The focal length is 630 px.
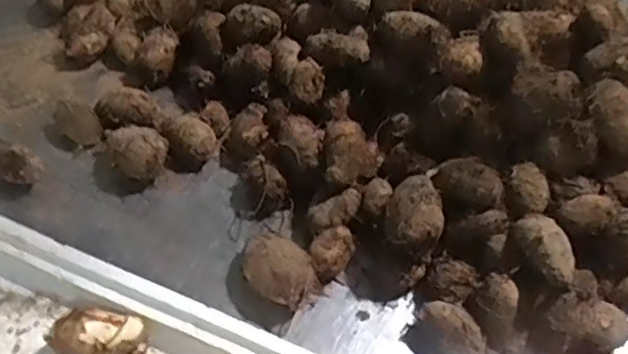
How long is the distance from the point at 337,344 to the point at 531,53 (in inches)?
12.36

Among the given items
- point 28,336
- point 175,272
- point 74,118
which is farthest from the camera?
point 74,118

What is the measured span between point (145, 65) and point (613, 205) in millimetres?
495

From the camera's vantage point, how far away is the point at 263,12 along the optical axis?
665 mm

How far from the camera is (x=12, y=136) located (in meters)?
0.666

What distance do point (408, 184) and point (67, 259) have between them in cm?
29.9

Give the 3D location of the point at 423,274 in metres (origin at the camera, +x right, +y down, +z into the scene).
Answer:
(0.098, 0.087, 0.562)

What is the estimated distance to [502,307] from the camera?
0.514m

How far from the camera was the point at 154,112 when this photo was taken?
655mm

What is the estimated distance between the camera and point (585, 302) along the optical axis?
50.4 centimetres

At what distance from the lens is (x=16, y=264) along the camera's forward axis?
53.6cm

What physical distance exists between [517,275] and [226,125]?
0.330m

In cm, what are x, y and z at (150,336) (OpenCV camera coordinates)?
(-13.2, 12.9, 51.0)

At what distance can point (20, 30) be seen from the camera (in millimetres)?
758

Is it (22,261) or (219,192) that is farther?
(219,192)

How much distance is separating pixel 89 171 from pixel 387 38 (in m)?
0.329

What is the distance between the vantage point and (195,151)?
0.644 m

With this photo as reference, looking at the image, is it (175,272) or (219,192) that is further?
(219,192)

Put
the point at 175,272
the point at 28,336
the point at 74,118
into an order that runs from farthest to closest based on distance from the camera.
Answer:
the point at 74,118 → the point at 175,272 → the point at 28,336

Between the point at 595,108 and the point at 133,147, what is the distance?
0.421m

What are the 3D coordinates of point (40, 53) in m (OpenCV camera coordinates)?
(-0.321, -0.145, 0.741)

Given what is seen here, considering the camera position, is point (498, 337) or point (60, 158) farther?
point (60, 158)

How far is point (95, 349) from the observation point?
47.8 cm
